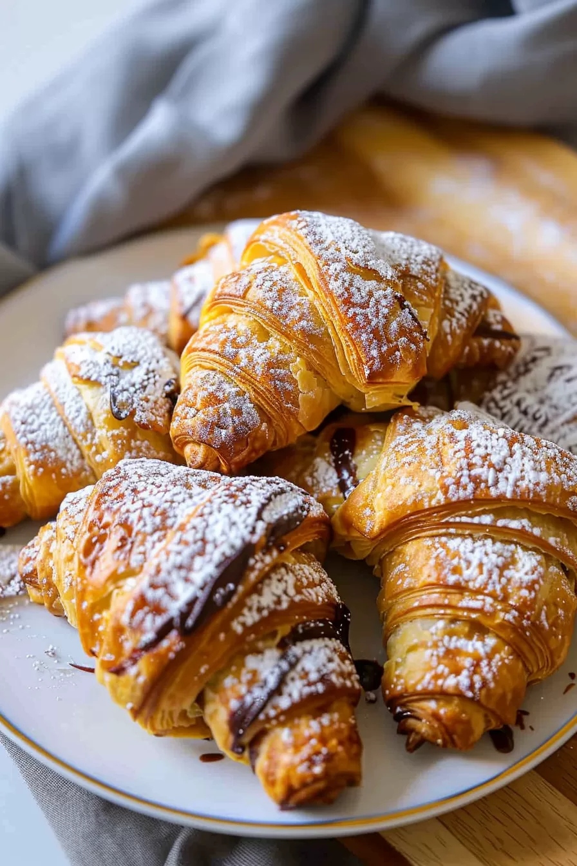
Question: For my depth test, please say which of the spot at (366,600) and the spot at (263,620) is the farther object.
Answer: the spot at (366,600)

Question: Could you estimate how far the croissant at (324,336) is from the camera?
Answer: 42.4 centimeters

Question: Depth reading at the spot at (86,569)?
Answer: 38.5 centimeters

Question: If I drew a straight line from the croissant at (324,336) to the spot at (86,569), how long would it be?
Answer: 11.0 centimeters

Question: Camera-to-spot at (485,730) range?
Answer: 39.3 centimeters

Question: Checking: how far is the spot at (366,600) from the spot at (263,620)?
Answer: 7.2 centimeters

